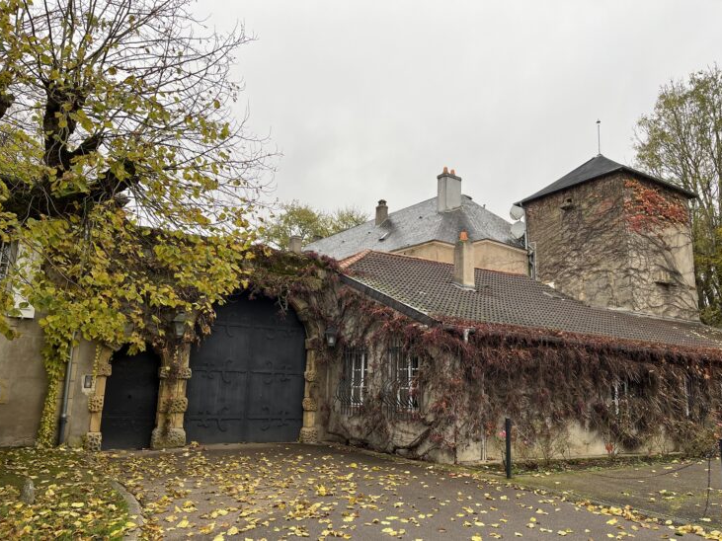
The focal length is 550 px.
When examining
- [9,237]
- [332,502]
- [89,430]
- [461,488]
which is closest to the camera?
[9,237]

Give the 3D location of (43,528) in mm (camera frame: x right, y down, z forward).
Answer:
(-2852, 2323, 4981)

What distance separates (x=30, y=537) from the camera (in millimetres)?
4719

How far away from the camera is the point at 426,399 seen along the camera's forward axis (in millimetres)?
10464

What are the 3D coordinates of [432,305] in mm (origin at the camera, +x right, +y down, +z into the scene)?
(1500, 740, 11699)

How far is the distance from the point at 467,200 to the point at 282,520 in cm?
2294

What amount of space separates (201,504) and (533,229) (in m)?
19.8

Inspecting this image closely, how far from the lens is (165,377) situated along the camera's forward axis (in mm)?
11255

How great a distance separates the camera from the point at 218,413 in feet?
39.3

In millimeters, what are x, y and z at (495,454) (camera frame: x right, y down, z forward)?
(2530, 3470, 10452)

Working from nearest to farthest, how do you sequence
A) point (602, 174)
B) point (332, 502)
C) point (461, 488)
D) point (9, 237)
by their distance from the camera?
1. point (9, 237)
2. point (332, 502)
3. point (461, 488)
4. point (602, 174)

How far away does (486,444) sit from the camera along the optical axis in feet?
34.0

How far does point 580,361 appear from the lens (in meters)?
11.7

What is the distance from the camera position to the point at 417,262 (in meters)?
15.8

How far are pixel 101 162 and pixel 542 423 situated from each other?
30.2 feet

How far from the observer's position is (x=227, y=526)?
18.1ft

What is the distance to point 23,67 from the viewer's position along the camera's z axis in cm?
651

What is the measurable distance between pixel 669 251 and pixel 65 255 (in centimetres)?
2019

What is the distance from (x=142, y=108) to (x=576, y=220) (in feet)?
59.2

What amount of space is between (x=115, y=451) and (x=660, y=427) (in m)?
11.9

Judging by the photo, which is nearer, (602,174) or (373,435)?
(373,435)

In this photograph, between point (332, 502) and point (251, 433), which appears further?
point (251, 433)

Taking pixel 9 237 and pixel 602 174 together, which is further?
pixel 602 174
